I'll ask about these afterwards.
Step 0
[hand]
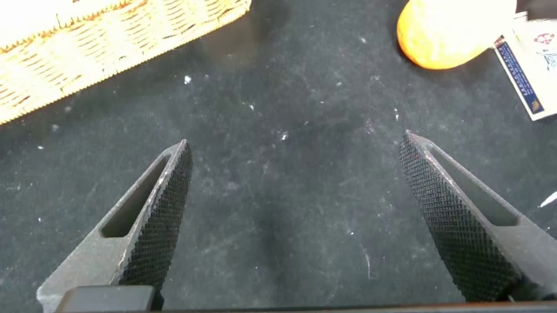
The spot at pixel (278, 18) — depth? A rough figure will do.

About 25 centimeters from the camera.

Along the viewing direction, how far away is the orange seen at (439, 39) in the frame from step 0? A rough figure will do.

Depth: 21 centimeters.

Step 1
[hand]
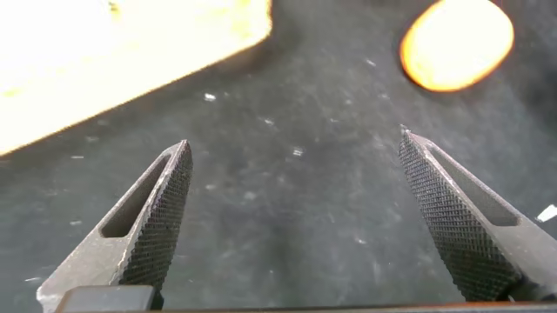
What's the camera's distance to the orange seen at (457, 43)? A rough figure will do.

22 centimeters from the camera.

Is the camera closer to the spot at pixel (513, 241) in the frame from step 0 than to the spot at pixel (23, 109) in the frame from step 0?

yes

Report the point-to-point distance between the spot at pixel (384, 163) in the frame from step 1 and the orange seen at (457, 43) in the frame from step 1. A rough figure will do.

approx 11 centimeters

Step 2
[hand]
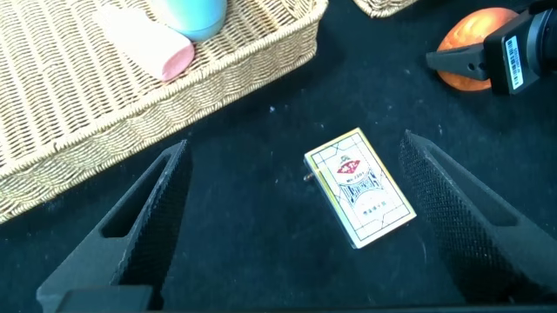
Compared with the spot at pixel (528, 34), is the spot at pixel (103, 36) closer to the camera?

no

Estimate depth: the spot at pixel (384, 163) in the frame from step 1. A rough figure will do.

25 centimeters or so.

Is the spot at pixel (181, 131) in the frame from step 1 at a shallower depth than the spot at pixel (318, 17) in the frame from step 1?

yes

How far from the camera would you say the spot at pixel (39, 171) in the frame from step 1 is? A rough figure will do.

The camera is 22 centimeters from the spot at pixel (39, 171) in the frame from step 1.

